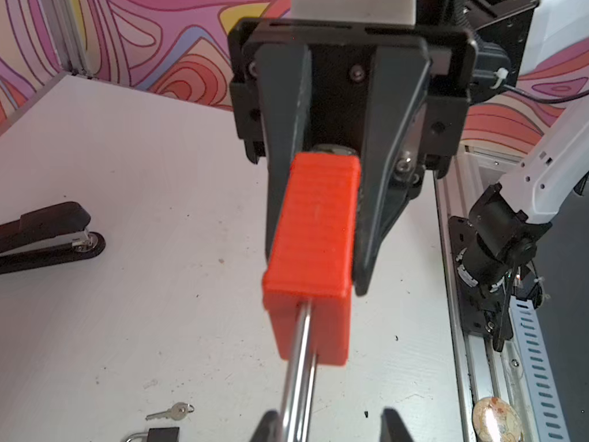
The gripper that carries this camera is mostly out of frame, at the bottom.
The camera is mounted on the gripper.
How long is a straight line from the fingertips to the steel shackle at pixel x=299, y=389, in cm?
1.9 cm
